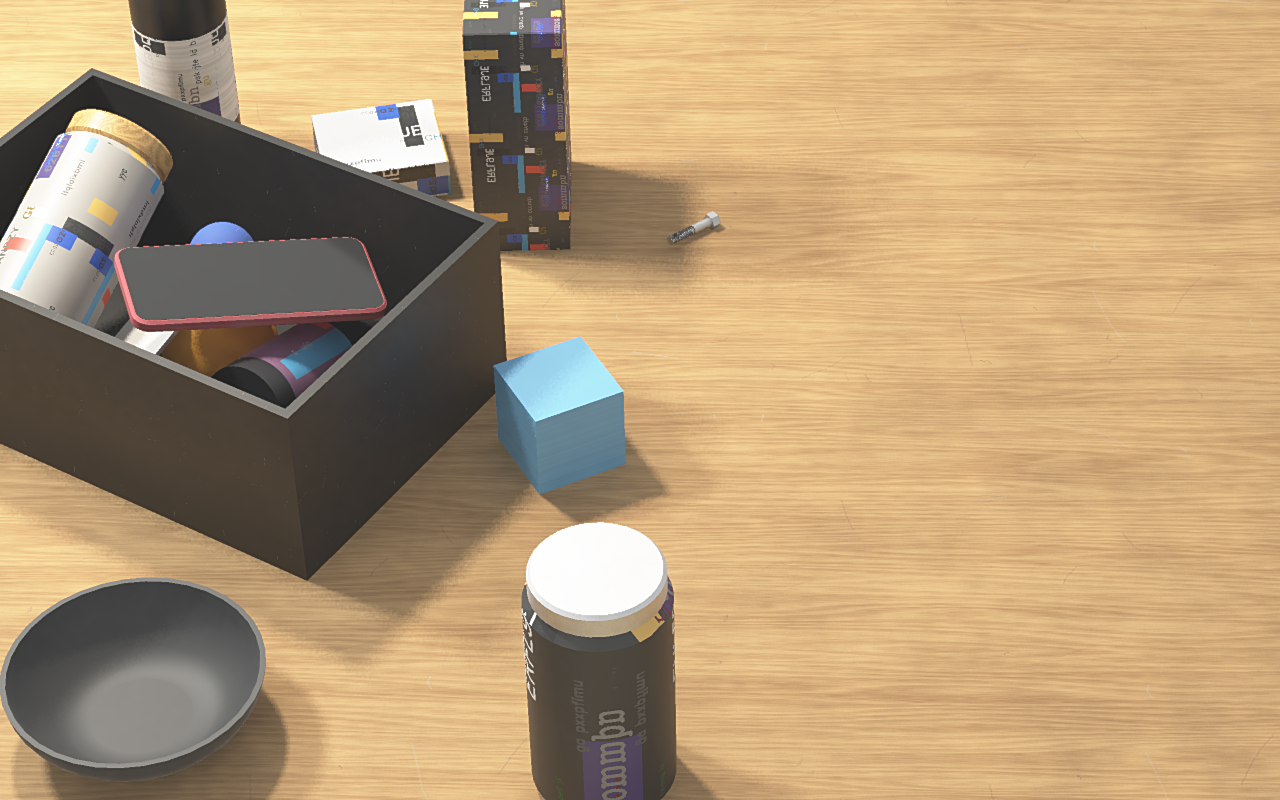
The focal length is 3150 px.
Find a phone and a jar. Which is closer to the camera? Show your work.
Phone: at (248, 284), depth ≈ 178.4 cm
Jar: at (600, 665), depth ≈ 153.0 cm
Comparison: 153.0 < 178.4
Closer to the camera: jar
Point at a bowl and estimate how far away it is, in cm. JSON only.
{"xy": [133, 678], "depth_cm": 169.0}
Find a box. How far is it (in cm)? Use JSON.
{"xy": [388, 143], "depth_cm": 201.4}
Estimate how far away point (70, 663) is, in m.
1.687
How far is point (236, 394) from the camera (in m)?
1.687
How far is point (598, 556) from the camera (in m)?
1.546
